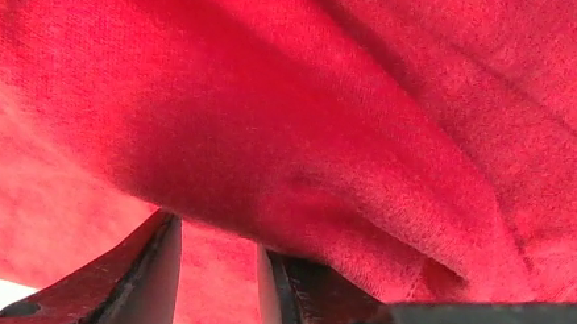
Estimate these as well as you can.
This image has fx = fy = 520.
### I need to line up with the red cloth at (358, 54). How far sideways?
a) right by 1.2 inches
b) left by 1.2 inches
a

